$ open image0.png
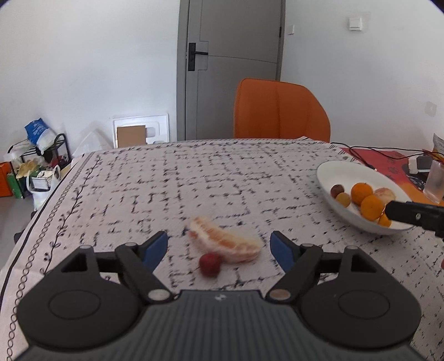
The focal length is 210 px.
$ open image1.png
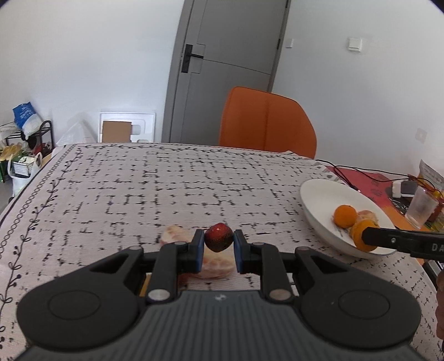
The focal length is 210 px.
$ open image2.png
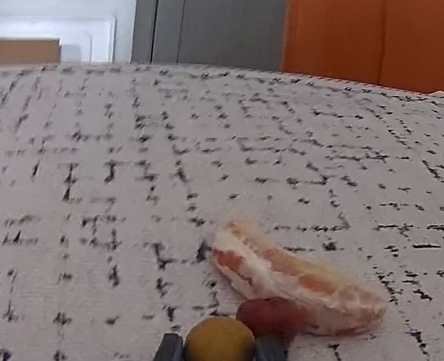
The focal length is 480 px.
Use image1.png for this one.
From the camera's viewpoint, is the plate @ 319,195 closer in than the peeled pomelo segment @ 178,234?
No
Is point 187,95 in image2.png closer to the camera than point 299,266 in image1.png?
No
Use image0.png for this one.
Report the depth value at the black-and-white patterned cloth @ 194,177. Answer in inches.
13.8 in
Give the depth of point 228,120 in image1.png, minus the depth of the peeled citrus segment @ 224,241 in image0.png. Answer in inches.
18.8 in
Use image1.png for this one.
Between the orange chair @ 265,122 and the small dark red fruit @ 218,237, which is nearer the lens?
The small dark red fruit
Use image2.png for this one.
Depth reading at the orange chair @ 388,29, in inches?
32.7 in
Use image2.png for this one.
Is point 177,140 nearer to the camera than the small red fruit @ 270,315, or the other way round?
The small red fruit @ 270,315
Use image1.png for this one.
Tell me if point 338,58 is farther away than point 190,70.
No
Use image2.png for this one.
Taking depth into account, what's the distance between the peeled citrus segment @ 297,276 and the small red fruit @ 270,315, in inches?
1.1 in
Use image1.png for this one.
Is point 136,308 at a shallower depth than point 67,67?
Yes
